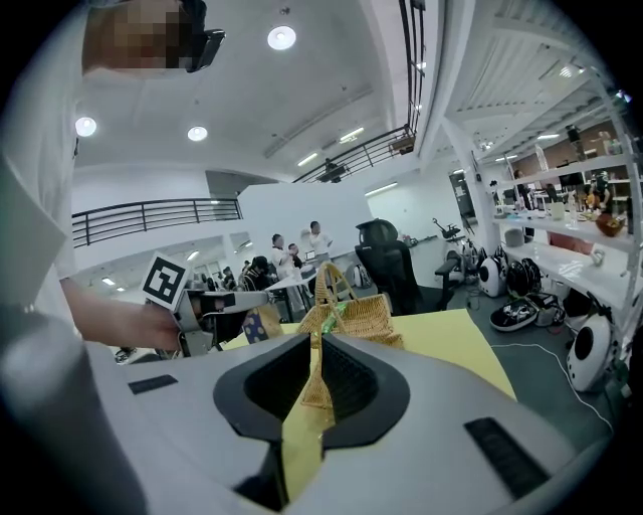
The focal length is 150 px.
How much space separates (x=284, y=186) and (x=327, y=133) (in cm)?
415.3

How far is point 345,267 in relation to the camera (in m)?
3.15

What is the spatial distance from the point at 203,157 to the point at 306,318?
6.30m

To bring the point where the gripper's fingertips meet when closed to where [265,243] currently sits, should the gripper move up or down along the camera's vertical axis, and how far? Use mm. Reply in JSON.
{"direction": "up", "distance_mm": 533}

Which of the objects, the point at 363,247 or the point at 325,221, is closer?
the point at 363,247

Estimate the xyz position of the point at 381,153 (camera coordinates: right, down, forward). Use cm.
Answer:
(209.4, -355.2, 425.7)

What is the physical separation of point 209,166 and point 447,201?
8.18 metres

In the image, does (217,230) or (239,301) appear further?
(217,230)

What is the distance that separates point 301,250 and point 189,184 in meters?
4.18

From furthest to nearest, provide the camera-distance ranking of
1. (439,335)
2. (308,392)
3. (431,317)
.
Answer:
(431,317) → (439,335) → (308,392)

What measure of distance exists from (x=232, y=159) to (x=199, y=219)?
9.247 ft

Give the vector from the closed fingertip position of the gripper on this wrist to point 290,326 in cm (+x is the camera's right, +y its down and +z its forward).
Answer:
(-14.6, 31.6, 69.6)

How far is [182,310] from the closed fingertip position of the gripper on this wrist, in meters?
0.18

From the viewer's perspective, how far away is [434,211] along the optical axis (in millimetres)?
4308

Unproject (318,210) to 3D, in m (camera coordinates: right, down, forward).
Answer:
(0.014, -1.180, 3.543)

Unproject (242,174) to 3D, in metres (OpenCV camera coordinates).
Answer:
(-3.061, -3.462, 5.326)

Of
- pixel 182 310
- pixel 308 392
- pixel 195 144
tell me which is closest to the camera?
pixel 182 310

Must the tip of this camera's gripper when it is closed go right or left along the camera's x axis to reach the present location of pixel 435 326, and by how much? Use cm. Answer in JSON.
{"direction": "right", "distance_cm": 41.1}

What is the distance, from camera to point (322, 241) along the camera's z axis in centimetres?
338.5

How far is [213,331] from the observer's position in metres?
0.21

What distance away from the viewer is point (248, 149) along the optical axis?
494.0 centimetres

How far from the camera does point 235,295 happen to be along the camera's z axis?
8.59 inches

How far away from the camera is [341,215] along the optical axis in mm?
3348

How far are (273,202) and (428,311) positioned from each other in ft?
13.86

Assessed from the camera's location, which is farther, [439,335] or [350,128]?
[350,128]

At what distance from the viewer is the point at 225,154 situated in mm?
4468

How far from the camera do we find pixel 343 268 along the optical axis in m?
3.16
